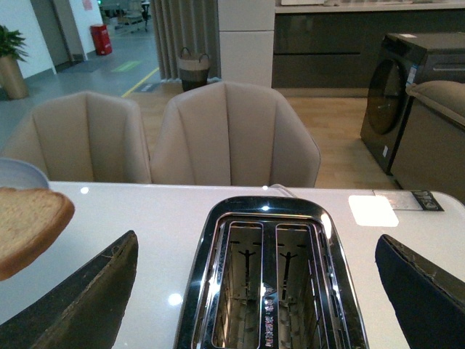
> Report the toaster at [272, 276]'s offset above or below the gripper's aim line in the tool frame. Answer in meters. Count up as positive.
-0.150
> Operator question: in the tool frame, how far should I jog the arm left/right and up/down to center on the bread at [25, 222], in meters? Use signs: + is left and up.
[0.179, -0.081]
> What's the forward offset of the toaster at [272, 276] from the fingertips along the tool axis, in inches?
4.5
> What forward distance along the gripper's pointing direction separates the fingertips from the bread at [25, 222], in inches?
4.3
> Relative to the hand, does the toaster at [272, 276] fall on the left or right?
right
